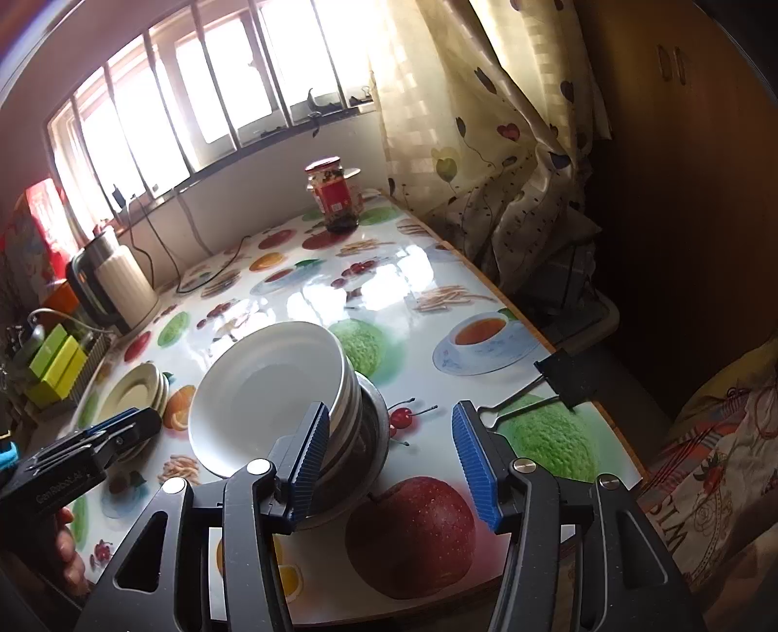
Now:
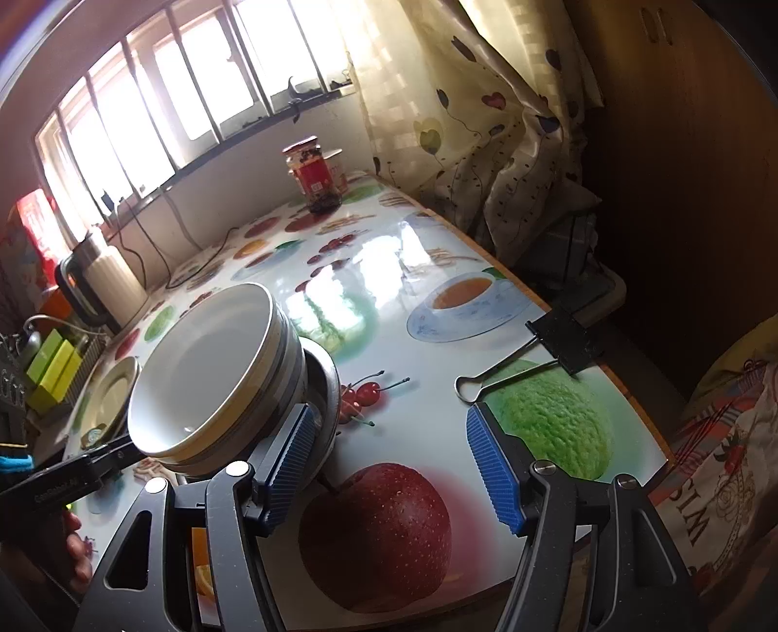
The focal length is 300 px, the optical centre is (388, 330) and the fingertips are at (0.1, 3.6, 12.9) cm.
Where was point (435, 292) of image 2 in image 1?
[456, 329]
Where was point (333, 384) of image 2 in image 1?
[383, 414]
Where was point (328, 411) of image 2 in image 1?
[380, 436]
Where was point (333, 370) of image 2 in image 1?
[382, 401]
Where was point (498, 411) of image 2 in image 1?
[511, 436]
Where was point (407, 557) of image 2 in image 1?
[440, 551]
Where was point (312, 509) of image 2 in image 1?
[356, 516]
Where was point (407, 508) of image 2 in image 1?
[439, 513]
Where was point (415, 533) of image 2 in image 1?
[446, 532]
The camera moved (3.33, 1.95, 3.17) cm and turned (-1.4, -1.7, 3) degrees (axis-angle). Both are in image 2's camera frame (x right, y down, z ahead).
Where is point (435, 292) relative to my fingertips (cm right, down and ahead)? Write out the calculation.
Same point in image 1: (456, 329)
Lens distortion: small
With the camera's turn undone = (456, 329) rotated by (1.4, 1.7, -3) degrees = (465, 318)
Parallax in x = 465 - 435 = 30 px
Pixels from centre = 465 - 388 = 77 px
Depth = (focal length * move right - pixels from centre * move ahead) / parallax = (300 * 3.33 - 77 * 3.17) / 30 = (999 - 244.09) / 30 = 754.91 / 30 = 25.2 cm
Right of the camera = (x - centre x) * depth / focal length = (435 - 388) * 25.2 / 300 = 3.9 cm
Down from the camera = (y - centre y) * depth / focal length = (292 - 330) * 25.2 / 300 = -3.2 cm
Offset = (right, down, depth) - fingertips = (3.9, -3.2, 25.2) - (0.1, 3.6, 12.9) = (3.8, -6.8, 12.3) cm
Would closing now pinch that exact spot? no
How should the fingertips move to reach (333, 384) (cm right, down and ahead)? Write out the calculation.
Same point in image 1: (383, 414)
Lens distortion: small
With the camera's turn undone = (383, 414) rotated by (1.4, 1.7, -3) degrees = (396, 406)
Parallax in x = 396 - 333 = 63 px
Pixels from centre = 396 - 388 = 8 px
Depth = (focal length * move right - pixels from centre * move ahead) / parallax = (300 * 3.33 - 8 * 3.17) / 63 = (999 - 25.36) / 63 = 973.64 / 63 = 15.5 cm
Right of the camera = (x - centre x) * depth / focal length = (333 - 388) * 15.5 / 300 = -2.8 cm
Down from the camera = (y - centre y) * depth / focal length = (384 - 330) * 15.5 / 300 = 2.8 cm
Offset = (right, down, depth) - fingertips = (-2.8, 2.8, 15.5) - (0.1, 3.6, 12.9) = (-2.9, -0.8, 2.6) cm
Would closing now pinch that exact spot? no
